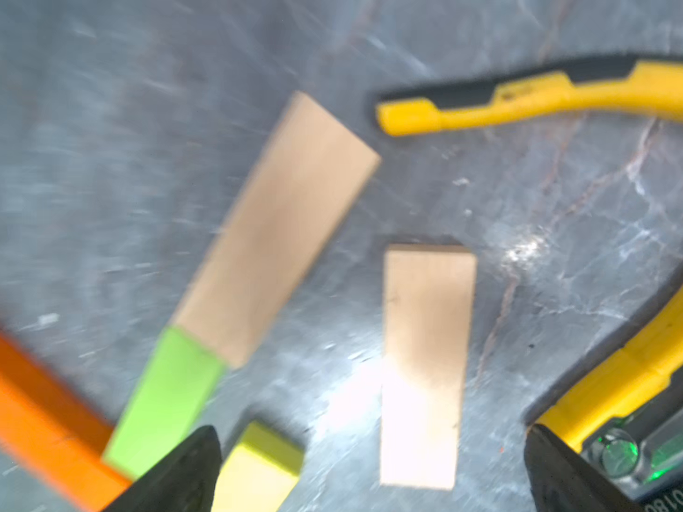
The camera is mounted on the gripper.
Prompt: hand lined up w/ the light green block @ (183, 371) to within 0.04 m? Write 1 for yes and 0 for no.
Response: 0

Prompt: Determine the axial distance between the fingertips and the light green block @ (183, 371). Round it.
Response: Around 3 cm forward.

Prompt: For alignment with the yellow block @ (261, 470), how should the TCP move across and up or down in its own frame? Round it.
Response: The alignment correction needed for the yellow block @ (261, 470) in the gripper's frame is 5 cm to the left and 4 cm down.

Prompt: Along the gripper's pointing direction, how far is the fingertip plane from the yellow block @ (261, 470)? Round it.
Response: Looks like 2 cm.

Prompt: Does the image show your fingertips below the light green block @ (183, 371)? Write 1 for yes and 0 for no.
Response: 1.

